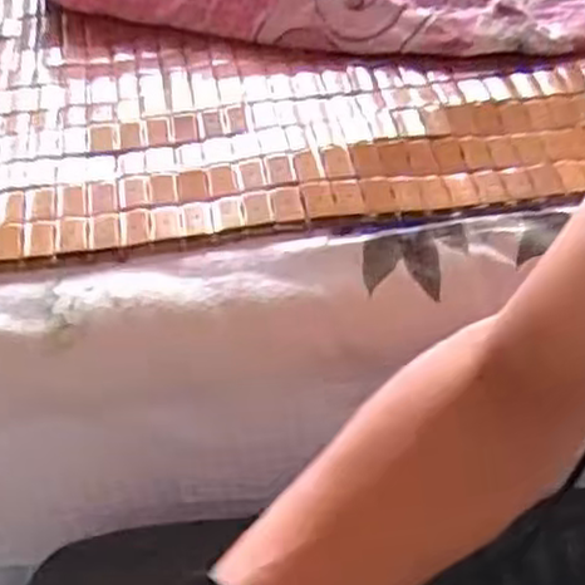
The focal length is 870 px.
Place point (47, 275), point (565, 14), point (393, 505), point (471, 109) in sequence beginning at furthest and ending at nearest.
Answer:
point (565, 14)
point (471, 109)
point (47, 275)
point (393, 505)

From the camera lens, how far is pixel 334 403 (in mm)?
518

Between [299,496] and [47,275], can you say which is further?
[47,275]

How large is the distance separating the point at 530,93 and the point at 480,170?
0.317 ft

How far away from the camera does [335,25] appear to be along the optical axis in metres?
0.655

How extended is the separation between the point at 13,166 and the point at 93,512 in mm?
222

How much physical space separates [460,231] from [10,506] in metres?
0.315

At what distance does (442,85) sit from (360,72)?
0.192 ft

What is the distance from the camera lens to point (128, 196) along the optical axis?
1.776 feet

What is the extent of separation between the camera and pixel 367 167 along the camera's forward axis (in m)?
0.540

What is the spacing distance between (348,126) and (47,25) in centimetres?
30.0

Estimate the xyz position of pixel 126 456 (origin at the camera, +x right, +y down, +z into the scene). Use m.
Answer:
(-0.099, 0.100, 0.527)

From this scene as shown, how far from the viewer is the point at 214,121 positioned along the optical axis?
23.70 inches

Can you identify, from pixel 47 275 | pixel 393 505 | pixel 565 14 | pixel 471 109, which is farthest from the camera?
pixel 565 14

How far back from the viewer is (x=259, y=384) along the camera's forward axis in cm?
50.3

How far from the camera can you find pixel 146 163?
0.571 meters

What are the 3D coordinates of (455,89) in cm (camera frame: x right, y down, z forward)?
(11.3, -13.7, 61.6)

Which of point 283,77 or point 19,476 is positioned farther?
point 283,77

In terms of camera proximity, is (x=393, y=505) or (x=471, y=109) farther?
(x=471, y=109)

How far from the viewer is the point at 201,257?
0.500 m

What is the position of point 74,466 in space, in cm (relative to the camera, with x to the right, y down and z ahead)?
(-12.9, 10.5, 52.4)

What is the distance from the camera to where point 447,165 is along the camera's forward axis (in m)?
0.545

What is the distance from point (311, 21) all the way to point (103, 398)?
32.5 centimetres
